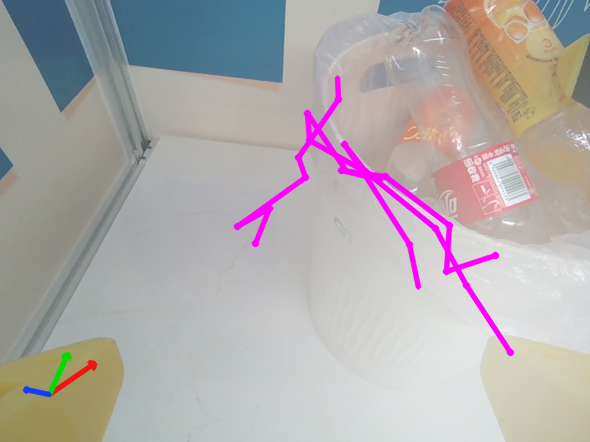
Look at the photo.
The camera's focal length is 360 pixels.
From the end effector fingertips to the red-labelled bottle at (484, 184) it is 21 cm.
